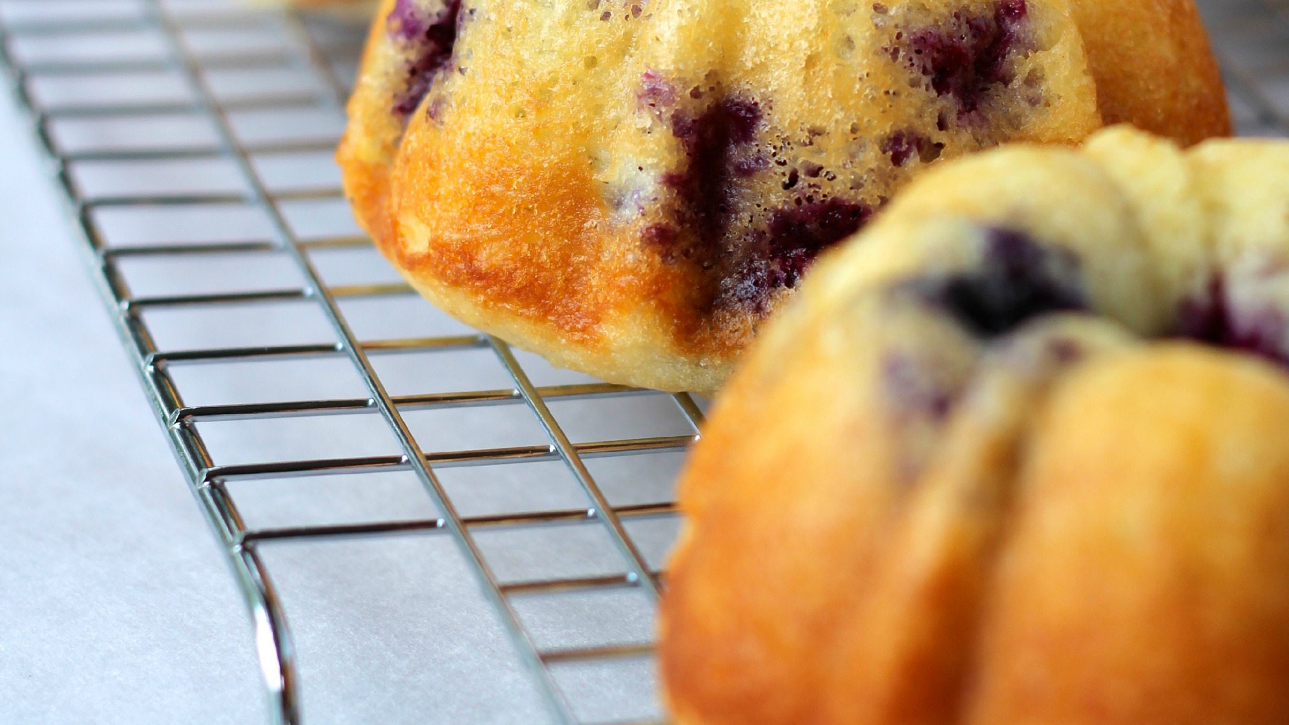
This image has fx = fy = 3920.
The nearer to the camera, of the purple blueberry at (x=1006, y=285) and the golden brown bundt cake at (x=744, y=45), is the purple blueberry.
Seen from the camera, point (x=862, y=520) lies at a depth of 13.9 inches.
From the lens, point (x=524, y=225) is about 17.0 inches away.
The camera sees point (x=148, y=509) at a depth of 17.3 inches.
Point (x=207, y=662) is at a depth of 16.1 inches.
